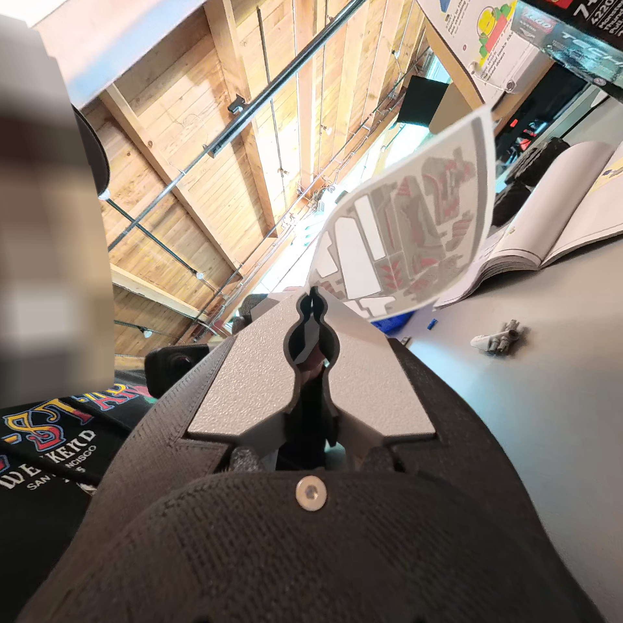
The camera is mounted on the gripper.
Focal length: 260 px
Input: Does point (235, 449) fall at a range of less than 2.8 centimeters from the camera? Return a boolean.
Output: false
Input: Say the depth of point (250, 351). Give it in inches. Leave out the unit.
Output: 3.5
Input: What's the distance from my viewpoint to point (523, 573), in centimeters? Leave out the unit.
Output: 4.1
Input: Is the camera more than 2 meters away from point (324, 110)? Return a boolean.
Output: true
